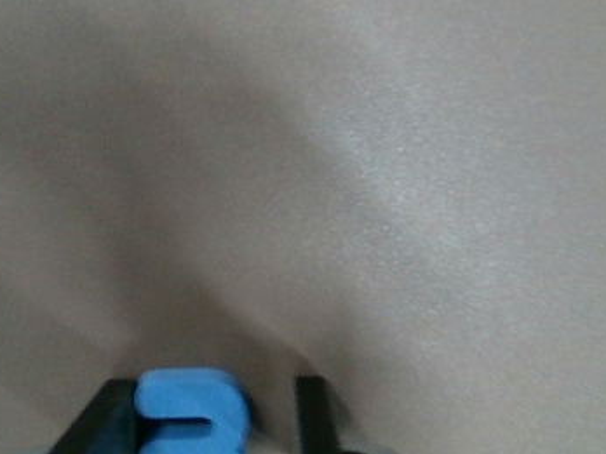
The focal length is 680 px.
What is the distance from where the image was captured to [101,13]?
0.451ft

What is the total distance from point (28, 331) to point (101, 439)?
32 millimetres

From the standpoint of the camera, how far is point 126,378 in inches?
6.00

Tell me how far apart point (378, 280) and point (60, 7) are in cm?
9.2

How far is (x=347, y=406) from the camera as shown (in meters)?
0.16

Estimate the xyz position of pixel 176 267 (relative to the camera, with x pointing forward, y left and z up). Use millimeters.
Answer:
(149, 28, -9)

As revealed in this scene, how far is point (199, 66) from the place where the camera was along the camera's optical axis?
14.2 cm

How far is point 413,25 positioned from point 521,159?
0.126 feet

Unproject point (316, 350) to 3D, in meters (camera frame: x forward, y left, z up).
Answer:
(0.156, -0.003, -0.028)

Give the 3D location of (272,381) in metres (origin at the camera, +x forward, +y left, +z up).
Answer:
(0.156, 0.007, -0.035)

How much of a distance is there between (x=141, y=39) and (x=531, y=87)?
0.282 feet

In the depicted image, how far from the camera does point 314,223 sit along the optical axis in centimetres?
15.1

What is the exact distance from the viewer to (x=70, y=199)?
14.4 centimetres

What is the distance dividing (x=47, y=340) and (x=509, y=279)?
0.10m

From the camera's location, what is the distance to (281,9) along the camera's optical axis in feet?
0.46

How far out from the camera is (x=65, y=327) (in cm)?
14.9

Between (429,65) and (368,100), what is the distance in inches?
0.60

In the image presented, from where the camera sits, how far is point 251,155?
146mm
